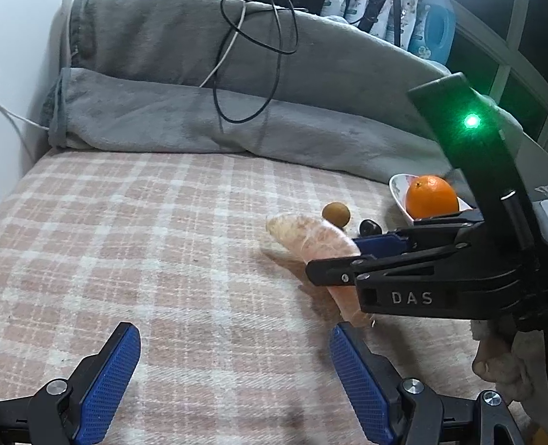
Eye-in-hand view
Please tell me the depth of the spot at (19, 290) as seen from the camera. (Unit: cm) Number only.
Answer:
14
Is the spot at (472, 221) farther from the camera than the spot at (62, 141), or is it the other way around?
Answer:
spot at (62, 141)
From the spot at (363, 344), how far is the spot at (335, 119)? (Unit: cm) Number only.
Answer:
35
